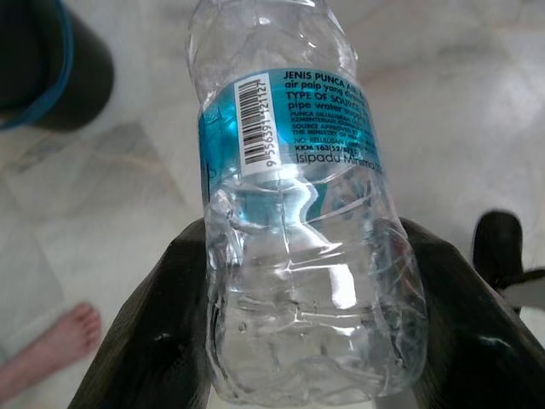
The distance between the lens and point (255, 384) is 2.7 in.
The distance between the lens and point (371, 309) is 2.6 in.
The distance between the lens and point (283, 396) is 2.7 in.
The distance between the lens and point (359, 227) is 2.8 in.
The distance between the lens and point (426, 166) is 24.1 in.
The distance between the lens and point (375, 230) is 2.8 in.
